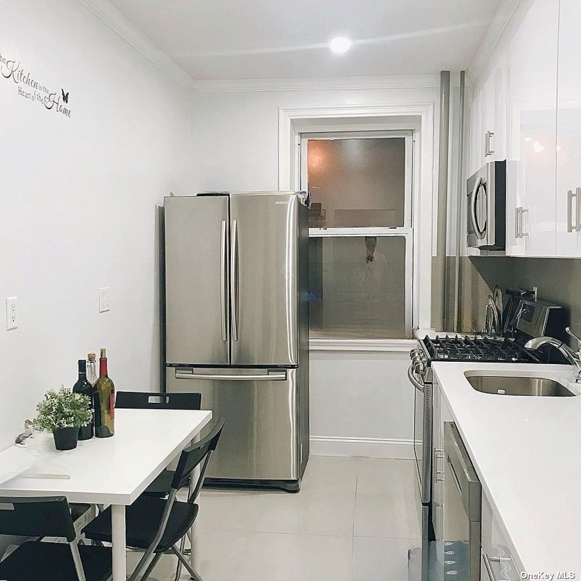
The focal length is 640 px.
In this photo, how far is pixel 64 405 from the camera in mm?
2189

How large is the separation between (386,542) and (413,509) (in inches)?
17.9

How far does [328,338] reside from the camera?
4.58 meters

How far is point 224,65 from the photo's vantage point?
403 centimetres

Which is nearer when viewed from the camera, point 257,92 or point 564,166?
point 564,166

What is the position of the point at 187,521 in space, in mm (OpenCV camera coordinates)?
(-378, 851, 2371)

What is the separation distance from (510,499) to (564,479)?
0.22 meters

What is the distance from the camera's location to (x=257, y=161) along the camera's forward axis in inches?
174

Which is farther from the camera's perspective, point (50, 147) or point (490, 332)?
point (490, 332)

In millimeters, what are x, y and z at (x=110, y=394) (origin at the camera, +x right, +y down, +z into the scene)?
(-662, 384, 2371)

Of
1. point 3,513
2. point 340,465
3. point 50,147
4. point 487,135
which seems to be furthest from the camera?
point 340,465

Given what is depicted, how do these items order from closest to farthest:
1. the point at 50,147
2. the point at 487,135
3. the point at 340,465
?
1. the point at 50,147
2. the point at 487,135
3. the point at 340,465

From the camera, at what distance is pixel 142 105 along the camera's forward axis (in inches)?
140

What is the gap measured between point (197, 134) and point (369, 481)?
2580mm

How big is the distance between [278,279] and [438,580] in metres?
2.00

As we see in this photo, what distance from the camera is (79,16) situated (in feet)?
9.29

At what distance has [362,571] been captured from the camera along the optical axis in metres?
2.89

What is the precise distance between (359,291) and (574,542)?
351cm

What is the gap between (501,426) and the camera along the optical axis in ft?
6.03

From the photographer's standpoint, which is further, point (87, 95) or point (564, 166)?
point (87, 95)

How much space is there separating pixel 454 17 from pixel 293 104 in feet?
4.62

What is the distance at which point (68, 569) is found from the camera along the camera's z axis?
1.96 meters

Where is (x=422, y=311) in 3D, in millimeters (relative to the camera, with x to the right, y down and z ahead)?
(890, 140, 4344)
